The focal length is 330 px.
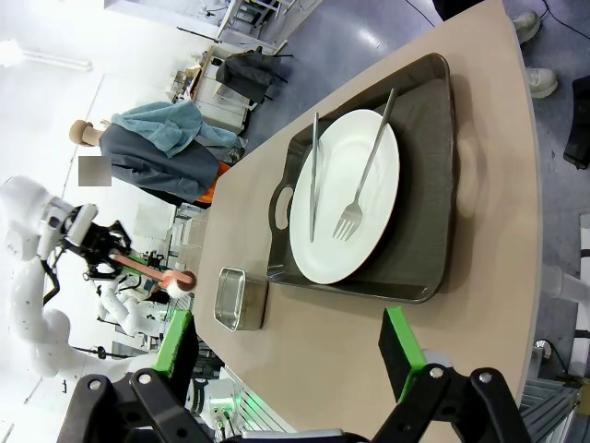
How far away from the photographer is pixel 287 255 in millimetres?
612

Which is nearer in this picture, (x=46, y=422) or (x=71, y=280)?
(x=46, y=422)

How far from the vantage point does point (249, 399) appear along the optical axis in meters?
0.962

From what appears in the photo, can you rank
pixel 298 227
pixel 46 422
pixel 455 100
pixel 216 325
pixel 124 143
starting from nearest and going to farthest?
pixel 455 100
pixel 298 227
pixel 216 325
pixel 124 143
pixel 46 422

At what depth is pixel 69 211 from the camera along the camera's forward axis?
20.41 inches

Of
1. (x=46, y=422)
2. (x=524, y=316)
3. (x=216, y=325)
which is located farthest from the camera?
(x=46, y=422)

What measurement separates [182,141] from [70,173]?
286.5 cm

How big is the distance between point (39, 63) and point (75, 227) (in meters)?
5.360

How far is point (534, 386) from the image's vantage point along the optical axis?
0.727 meters

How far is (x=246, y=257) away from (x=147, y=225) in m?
3.819

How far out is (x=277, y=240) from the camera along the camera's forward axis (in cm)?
63.0

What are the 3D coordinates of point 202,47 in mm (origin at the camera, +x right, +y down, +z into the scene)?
(-1328, -2550, 4166)

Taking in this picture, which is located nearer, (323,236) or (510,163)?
(510,163)

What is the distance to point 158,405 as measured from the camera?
78 mm

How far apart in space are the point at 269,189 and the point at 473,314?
22.88 inches

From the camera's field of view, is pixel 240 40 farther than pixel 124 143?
Yes

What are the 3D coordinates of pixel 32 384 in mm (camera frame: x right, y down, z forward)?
(-3311, 1972, 2926)

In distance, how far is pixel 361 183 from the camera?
420mm

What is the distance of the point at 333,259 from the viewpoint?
0.452 metres

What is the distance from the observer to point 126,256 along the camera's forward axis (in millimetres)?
619

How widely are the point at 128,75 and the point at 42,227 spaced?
5081 mm

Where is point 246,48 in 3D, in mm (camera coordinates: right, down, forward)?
(-652, -2363, 3975)

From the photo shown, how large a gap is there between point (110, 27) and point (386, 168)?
486.4 cm
